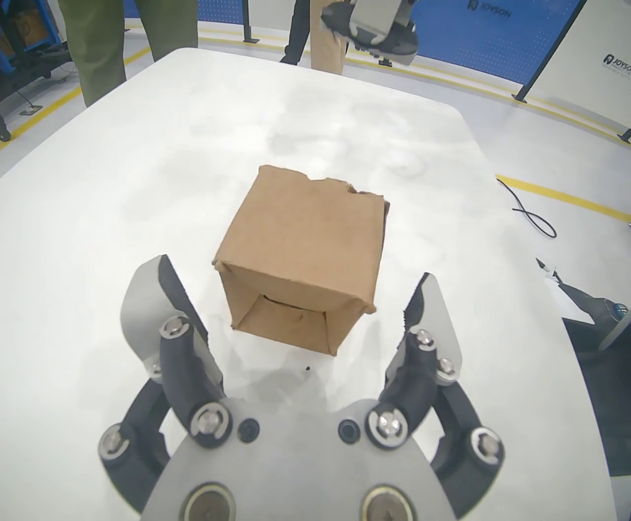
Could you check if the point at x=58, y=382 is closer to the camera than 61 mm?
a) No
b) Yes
a) No
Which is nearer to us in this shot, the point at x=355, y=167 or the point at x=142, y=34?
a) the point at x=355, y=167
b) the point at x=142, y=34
a) the point at x=355, y=167
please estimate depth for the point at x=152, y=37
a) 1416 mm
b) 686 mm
b) 686 mm
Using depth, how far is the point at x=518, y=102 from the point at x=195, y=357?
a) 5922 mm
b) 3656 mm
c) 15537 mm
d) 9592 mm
b) 3656 mm
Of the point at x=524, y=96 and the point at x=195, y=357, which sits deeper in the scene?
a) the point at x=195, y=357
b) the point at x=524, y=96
b) the point at x=524, y=96
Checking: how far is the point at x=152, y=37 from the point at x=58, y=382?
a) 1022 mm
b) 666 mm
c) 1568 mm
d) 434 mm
a) 1022 mm
